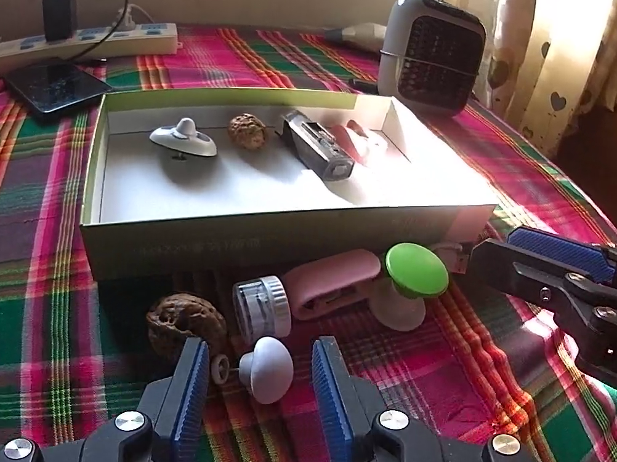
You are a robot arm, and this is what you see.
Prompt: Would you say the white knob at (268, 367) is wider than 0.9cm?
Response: Yes.

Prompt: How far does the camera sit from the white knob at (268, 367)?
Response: 133mm.

